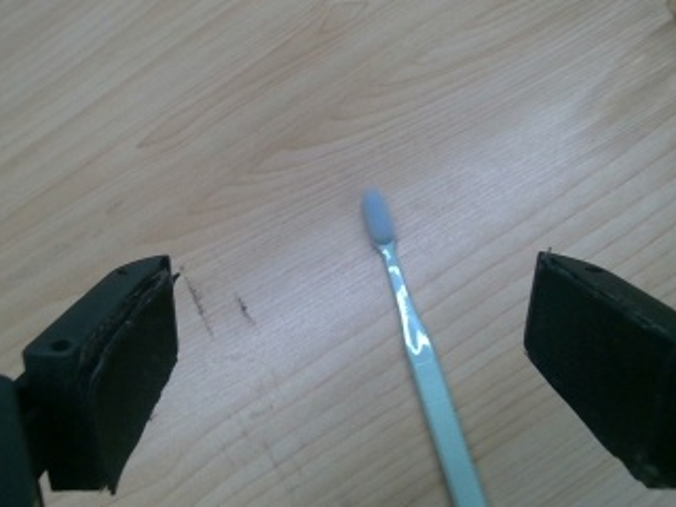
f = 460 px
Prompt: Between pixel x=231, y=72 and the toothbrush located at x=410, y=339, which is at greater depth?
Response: Pixel x=231, y=72

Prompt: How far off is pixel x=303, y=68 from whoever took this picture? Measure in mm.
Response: 261 millimeters

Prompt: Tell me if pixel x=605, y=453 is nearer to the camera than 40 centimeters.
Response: Yes

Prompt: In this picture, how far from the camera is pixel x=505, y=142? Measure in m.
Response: 0.236 meters

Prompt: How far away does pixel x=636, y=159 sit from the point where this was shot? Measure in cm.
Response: 22.6 centimeters

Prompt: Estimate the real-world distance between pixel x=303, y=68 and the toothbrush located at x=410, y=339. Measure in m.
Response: 0.161 meters

